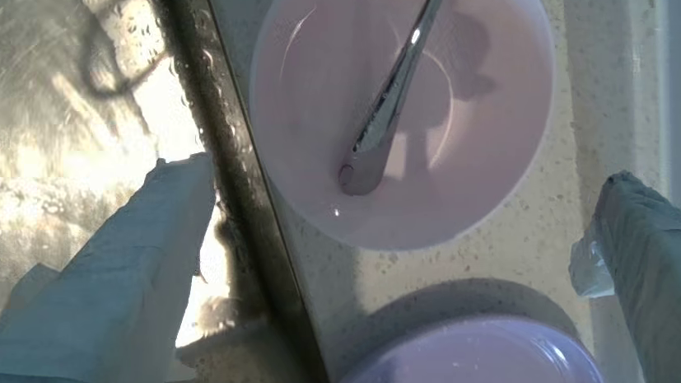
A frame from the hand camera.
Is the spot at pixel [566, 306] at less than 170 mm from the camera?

No

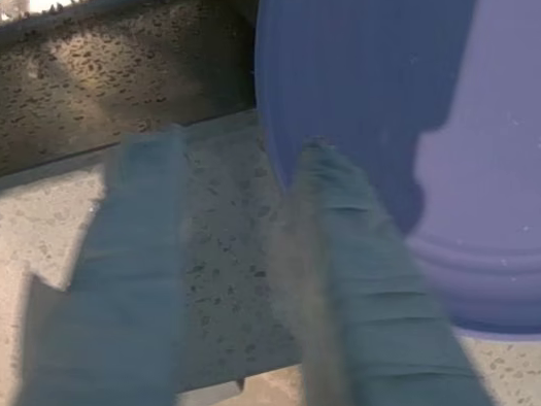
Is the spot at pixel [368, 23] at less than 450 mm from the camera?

Yes

